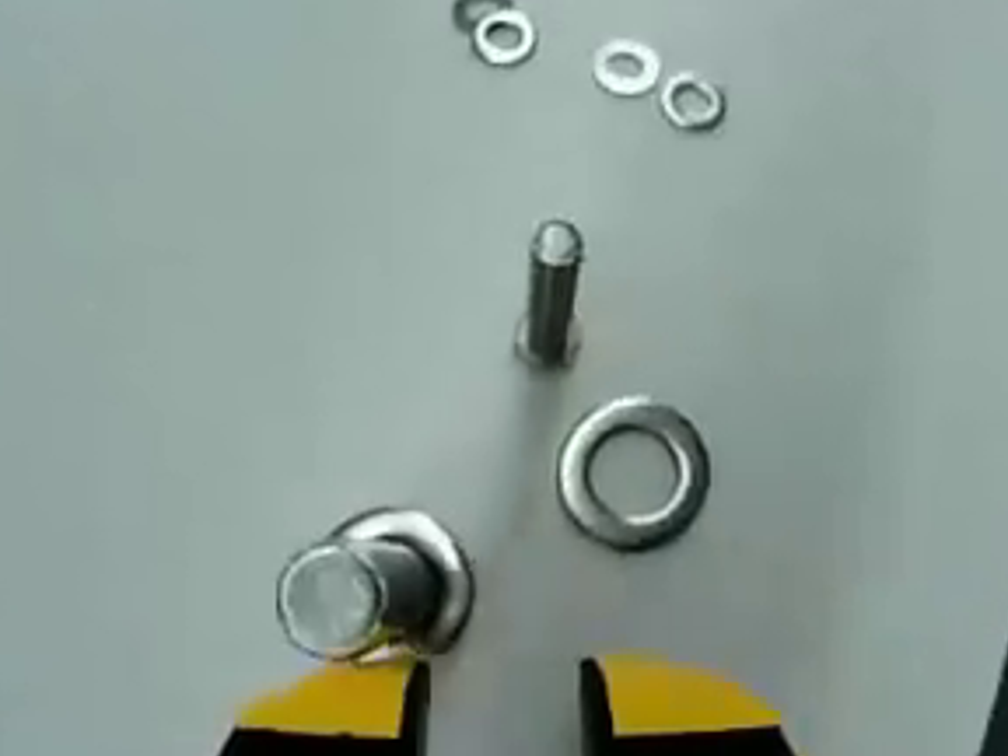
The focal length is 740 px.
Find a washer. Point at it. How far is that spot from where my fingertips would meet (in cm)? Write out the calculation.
Where the fingertips would meet: at (474, 617), depth: about 12.4 cm
Washer: at (635, 530), depth: about 17.2 cm
Ahead = object depth - fingertip depth = 17.2 - 12.4 = 4.8 cm
Right of the fingertips: about 3.8 cm
Down from the fingertips: about -0.3 cm
Straight-line distance = sqrt(ahead^2 + right^2 + down^2) = sqrt(4.8^2 + 3.8^2 + (-0.3)^2) = 6.1 cm
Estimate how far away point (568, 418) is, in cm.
18.3
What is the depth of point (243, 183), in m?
0.21
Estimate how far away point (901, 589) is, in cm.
16.4
